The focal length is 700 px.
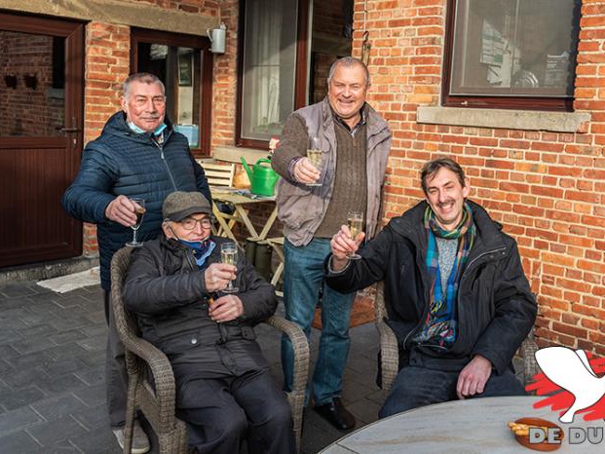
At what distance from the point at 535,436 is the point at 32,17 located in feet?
19.2

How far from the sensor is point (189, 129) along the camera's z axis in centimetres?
784

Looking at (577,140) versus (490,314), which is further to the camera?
(577,140)

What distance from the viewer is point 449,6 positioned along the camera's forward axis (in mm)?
5423

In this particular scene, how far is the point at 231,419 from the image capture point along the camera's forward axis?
2706mm

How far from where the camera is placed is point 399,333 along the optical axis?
3204 millimetres

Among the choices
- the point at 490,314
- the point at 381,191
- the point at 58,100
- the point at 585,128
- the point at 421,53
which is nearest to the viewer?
the point at 490,314

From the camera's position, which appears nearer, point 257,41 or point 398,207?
point 398,207

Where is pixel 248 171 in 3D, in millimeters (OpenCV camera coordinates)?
(-533, -547, 6923)

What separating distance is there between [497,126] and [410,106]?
835 millimetres

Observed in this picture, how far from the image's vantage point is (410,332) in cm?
315

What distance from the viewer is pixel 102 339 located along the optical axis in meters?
5.06

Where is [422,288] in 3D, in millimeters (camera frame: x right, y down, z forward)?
(535, 276, 3106)

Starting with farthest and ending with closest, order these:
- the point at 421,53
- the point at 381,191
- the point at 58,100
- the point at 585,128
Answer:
the point at 58,100 > the point at 421,53 > the point at 585,128 > the point at 381,191

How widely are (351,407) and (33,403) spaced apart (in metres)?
1.82

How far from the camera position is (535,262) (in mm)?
4890

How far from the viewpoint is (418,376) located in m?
3.05

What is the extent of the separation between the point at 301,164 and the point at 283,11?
454 centimetres

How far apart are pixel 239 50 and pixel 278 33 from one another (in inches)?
23.2

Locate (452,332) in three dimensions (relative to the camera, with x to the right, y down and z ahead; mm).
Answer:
(664, 468, 3078)

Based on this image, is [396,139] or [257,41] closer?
[396,139]

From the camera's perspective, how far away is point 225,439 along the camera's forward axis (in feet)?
8.75

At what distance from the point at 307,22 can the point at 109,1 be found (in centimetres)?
196
